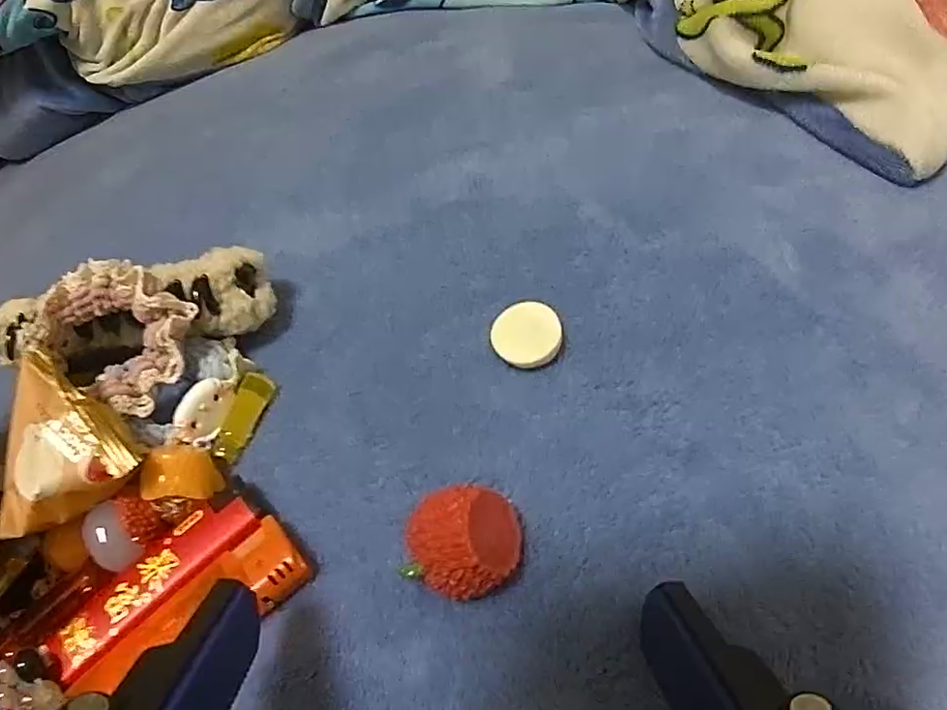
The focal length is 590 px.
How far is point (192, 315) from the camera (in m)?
0.174
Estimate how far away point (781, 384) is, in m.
0.137
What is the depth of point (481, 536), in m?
0.122
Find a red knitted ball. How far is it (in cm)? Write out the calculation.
Position in the image: (460, 533)
Edges: (442, 488), (490, 591)
Apparent size = √((490 - 442)² + (591 - 488)²) = 114 px
Real size ≈ 2.4 cm
Depth = focal length · real size / apparent size = 590 · 2.4 / 114 = 12.4 cm
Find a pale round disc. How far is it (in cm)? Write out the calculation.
Position in the image: (525, 333)
Edges: (489, 335), (562, 335)
Apparent size = 562 - 489 = 73 px
Real size ≈ 2.0 cm
Depth = focal length · real size / apparent size = 590 · 2.0 / 73 = 16.2 cm
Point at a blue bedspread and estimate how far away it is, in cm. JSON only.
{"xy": [923, 437], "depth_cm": 11.5}
